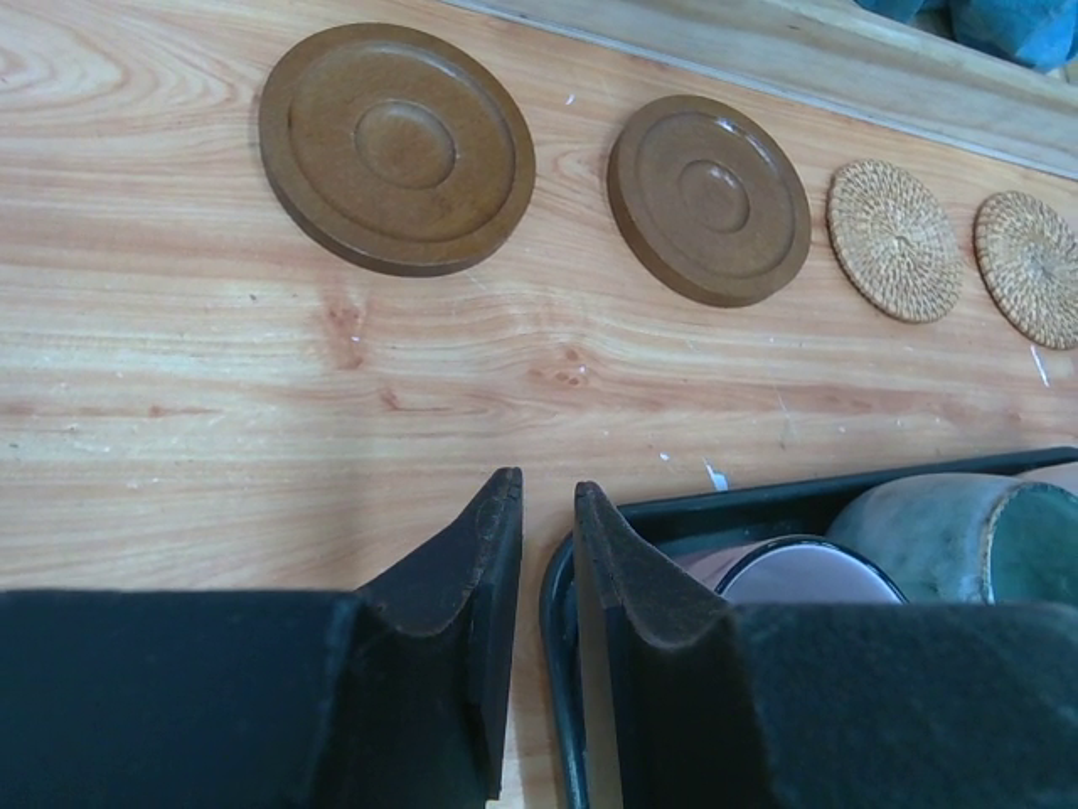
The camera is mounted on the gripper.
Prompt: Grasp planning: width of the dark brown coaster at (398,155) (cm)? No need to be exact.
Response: 11 cm wide.

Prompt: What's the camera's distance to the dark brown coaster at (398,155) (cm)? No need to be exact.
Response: Looks like 26 cm.

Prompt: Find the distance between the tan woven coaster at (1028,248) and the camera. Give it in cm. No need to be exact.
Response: 41 cm from the camera.

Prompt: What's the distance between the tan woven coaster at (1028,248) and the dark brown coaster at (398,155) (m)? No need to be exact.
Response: roughly 0.39 m

